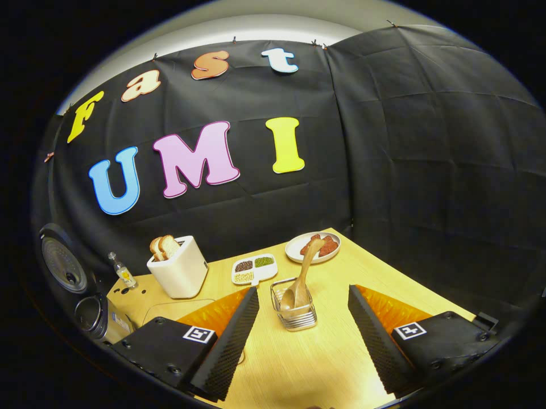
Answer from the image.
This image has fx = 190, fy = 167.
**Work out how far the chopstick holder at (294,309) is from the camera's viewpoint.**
29.1 centimetres.

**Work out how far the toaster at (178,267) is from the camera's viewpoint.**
46.4 centimetres.

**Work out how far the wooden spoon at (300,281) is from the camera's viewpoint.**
33.6 centimetres.

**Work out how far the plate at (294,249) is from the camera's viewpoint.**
66.8 centimetres.

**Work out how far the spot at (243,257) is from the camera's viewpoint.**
71.1 centimetres.

